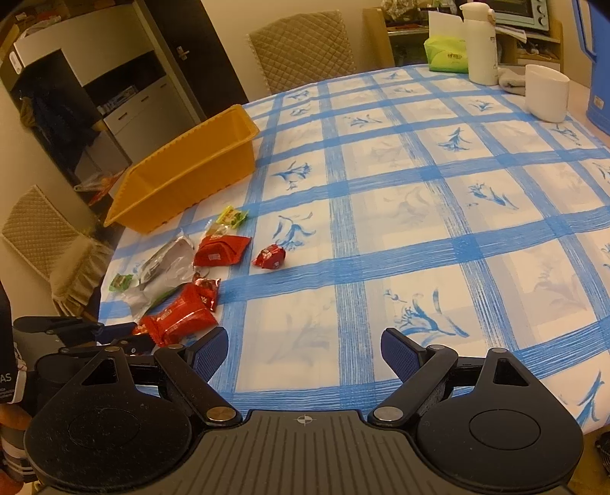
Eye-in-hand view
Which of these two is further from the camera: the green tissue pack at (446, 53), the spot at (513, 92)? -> The green tissue pack at (446, 53)
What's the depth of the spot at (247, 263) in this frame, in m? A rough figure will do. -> 0.30 metres
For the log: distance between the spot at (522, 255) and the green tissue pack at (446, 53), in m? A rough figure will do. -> 0.55 metres
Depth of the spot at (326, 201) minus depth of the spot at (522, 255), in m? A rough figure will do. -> 0.12 metres
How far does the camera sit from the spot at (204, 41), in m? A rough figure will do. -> 2.24 metres
